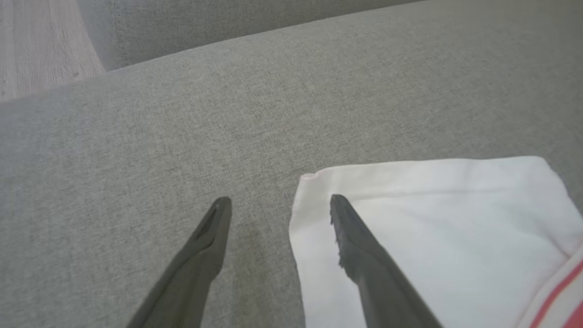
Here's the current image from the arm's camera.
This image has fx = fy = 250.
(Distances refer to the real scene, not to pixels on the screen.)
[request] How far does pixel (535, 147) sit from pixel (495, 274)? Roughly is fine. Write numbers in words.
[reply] Eighty-four millimetres.
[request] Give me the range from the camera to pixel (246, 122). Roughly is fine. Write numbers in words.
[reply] One hundred thirty-eight millimetres.
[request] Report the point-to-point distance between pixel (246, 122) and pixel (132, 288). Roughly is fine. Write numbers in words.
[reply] Ninety-five millimetres.
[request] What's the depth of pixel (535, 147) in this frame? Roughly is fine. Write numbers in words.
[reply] One hundred forty-seven millimetres.
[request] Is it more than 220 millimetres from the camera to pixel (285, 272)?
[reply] No.
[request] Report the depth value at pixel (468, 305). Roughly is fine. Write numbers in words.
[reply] One hundred eight millimetres.
